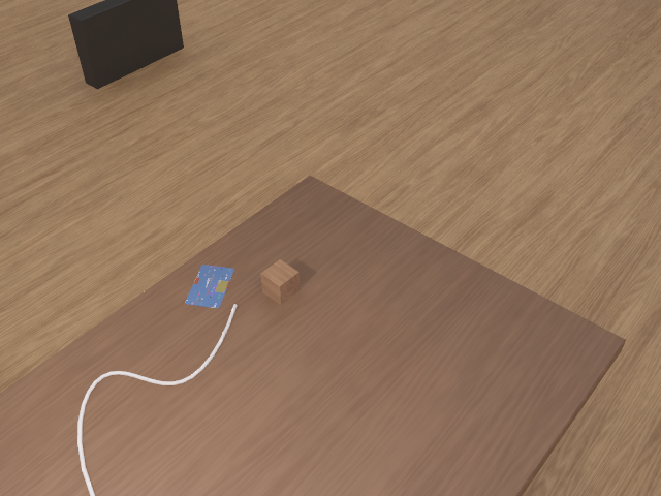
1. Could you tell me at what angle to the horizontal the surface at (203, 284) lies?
about 0 deg
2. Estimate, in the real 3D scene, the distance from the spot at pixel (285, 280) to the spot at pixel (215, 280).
about 4.9 inches
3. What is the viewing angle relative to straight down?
about 47 deg
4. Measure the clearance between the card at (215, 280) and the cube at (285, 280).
about 2.2 inches
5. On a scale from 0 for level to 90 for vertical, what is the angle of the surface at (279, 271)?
about 0 deg
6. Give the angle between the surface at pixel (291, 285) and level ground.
about 89 deg
